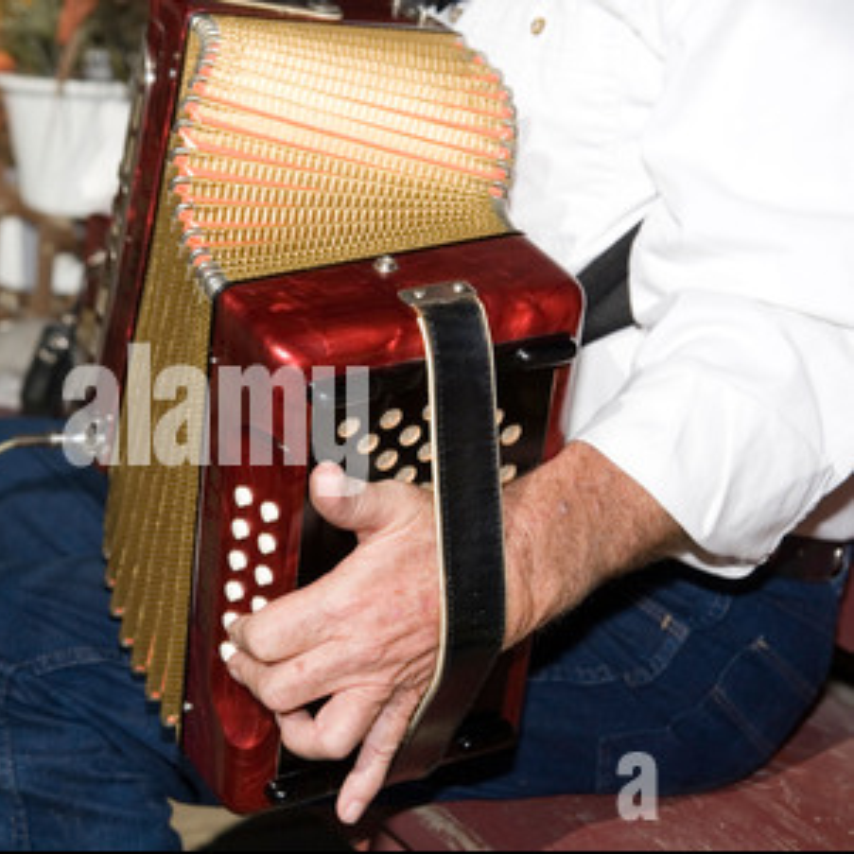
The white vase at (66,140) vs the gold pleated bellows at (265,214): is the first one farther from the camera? yes
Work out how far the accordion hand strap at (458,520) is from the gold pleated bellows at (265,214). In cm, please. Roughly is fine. 22 centimeters
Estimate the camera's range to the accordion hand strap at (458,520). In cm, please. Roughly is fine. 135 centimeters
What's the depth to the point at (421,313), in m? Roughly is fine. 1.36 meters
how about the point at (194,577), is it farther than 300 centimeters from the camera no
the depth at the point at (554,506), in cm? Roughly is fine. 138 centimeters
